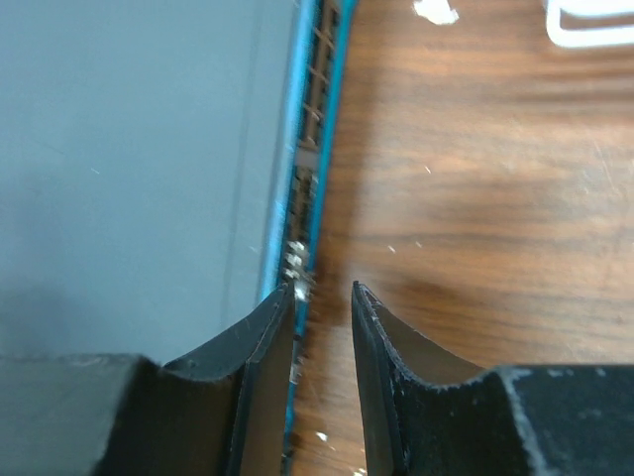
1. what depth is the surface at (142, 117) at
0.166 metres or so.
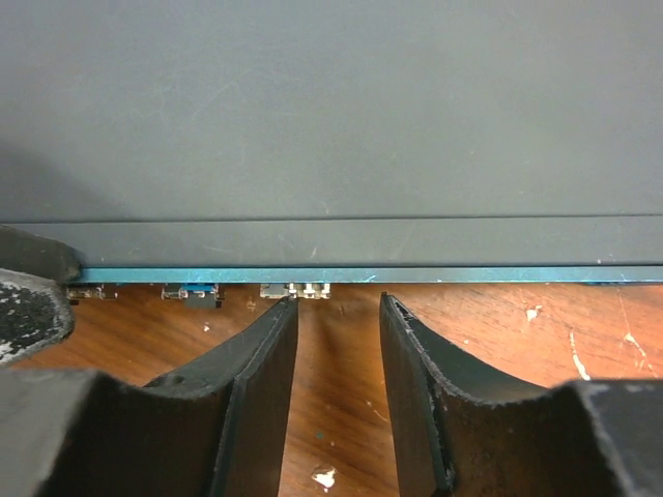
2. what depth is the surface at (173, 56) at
0.143 metres or so.
